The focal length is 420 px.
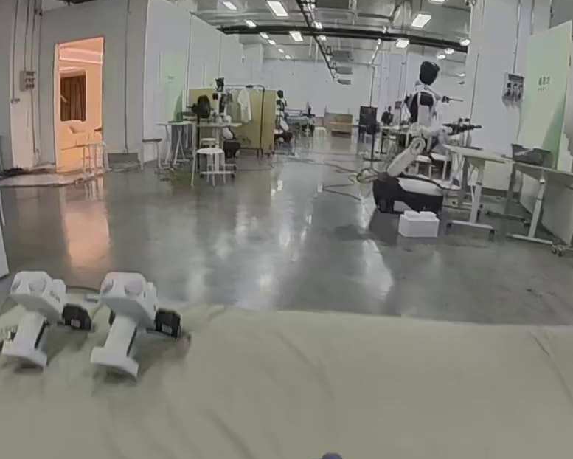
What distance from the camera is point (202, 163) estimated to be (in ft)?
19.36

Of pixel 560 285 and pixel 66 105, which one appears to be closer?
pixel 560 285

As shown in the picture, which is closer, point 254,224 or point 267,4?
point 254,224

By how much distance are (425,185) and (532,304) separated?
2013mm

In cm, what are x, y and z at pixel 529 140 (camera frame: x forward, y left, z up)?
(372.4, -240.7, 97.7)

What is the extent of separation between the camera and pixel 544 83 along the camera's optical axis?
11.492 ft

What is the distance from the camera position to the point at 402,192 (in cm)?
396.1

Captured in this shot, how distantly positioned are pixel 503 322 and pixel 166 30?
6.98 meters

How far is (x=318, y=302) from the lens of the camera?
217.2 cm

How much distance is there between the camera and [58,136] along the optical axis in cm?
666.7

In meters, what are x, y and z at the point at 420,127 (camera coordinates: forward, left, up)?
(3.869, -1.273, 1.019)

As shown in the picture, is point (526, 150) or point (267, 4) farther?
point (267, 4)

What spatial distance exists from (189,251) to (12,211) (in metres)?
2.79

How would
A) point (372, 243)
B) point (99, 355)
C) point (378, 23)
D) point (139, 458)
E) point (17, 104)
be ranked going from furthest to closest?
point (378, 23)
point (17, 104)
point (372, 243)
point (99, 355)
point (139, 458)

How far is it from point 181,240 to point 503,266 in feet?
8.07

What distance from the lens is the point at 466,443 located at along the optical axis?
1.827 ft

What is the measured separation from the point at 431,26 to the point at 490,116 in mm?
2448

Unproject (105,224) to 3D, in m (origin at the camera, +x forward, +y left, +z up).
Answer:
(3.631, 1.655, 0.081)

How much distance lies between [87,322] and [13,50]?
7.24m

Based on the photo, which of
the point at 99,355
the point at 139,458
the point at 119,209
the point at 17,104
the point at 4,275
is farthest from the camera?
the point at 17,104

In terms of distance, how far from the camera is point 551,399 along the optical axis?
64.7cm

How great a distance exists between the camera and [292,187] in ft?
17.14

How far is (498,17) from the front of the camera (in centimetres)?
504.1
